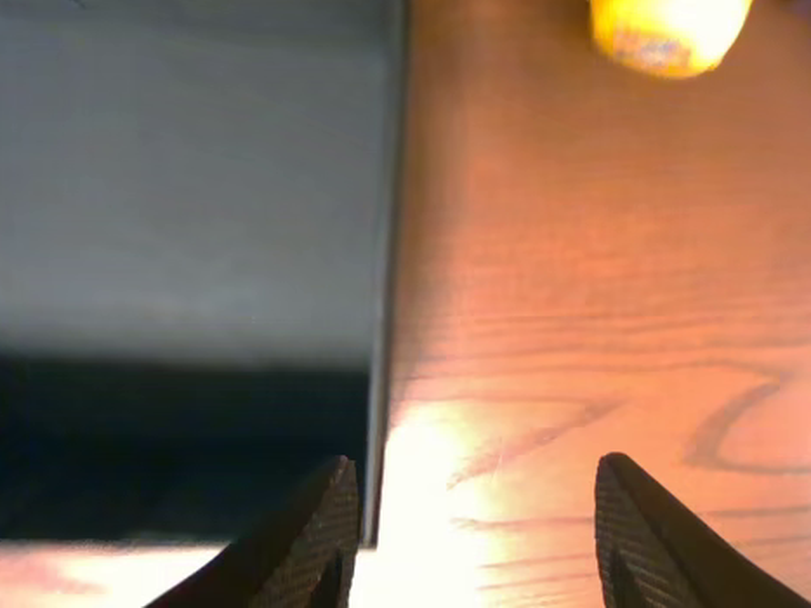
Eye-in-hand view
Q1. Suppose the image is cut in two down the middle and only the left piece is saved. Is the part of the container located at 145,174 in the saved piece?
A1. yes

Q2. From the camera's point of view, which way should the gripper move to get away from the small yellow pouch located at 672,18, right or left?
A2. left

